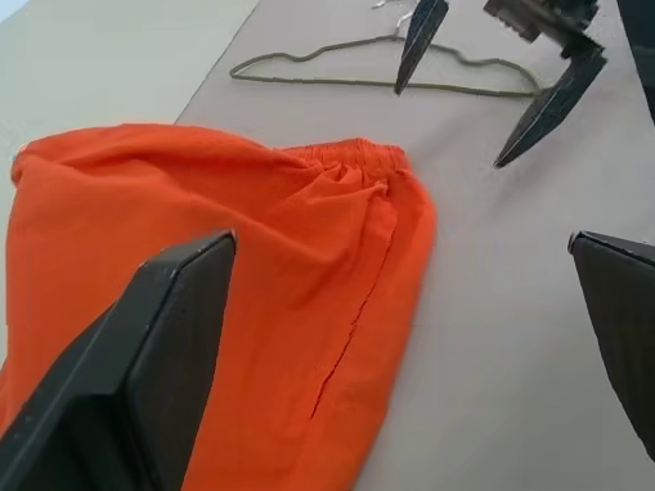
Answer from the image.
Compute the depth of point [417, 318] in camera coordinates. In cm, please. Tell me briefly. The camera is separated from point [417, 318] by 29.6 cm.
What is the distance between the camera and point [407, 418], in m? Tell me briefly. In camera coordinates, point [407, 418] has a depth of 0.259 m.
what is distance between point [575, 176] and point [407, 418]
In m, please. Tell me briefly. Measured in 3D, the distance from point [575, 176] to point [407, 418] is 0.200 m.
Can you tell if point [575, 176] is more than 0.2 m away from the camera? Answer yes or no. Yes.
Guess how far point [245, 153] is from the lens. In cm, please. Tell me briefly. The camera is separated from point [245, 153] by 32.5 cm.
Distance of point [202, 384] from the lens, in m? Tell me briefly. Point [202, 384] lies at roughly 0.086 m from the camera.
